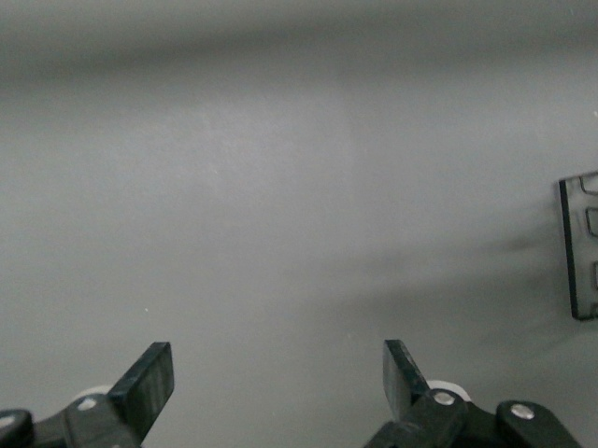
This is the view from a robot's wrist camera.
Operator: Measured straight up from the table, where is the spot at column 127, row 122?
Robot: roughly 0.0 cm
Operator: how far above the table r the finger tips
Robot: roughly 40.3 cm
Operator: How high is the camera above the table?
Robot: roughly 55.9 cm
